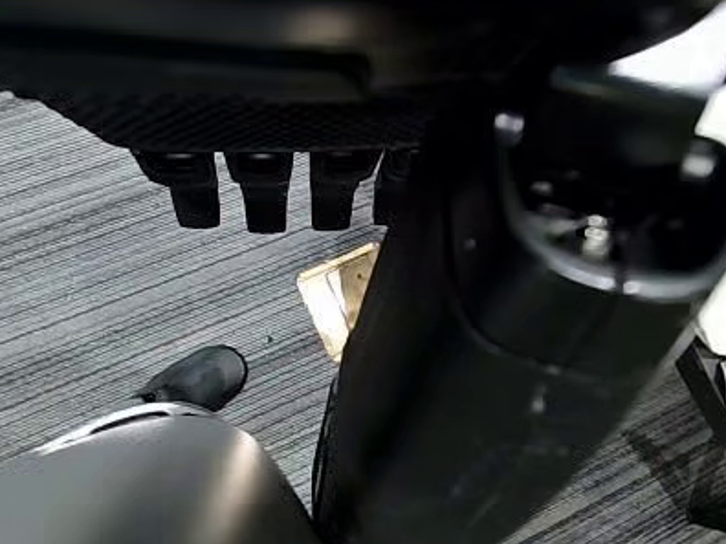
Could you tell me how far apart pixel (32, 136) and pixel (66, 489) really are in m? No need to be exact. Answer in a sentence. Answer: The direct distance between pixel (32, 136) and pixel (66, 489) works out to 0.63 meters.
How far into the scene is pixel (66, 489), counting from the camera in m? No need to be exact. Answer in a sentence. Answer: From the lens, pixel (66, 489) is about 0.06 meters away.
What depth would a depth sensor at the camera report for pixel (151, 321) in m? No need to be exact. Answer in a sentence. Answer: Looking through the camera, pixel (151, 321) is about 0.58 meters away.
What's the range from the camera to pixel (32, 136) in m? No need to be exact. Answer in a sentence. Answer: The estimated depth of pixel (32, 136) from the camera is 0.57 meters.
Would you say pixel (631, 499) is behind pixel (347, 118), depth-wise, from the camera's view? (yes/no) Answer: yes
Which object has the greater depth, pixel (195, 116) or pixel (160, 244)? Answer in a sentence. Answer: When pixel (195, 116) and pixel (160, 244) are compared by camera distance, the farther is pixel (160, 244).
